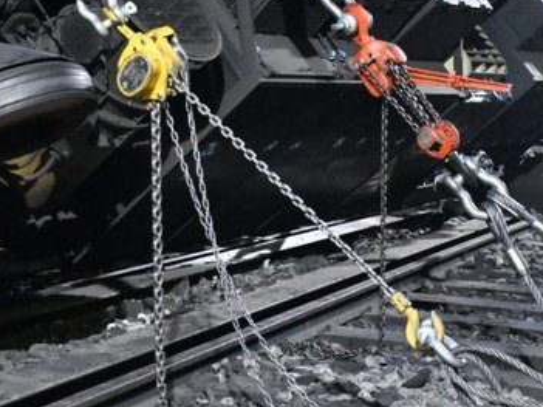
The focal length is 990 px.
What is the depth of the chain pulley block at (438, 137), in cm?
327.0
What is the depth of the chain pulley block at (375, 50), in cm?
332.2
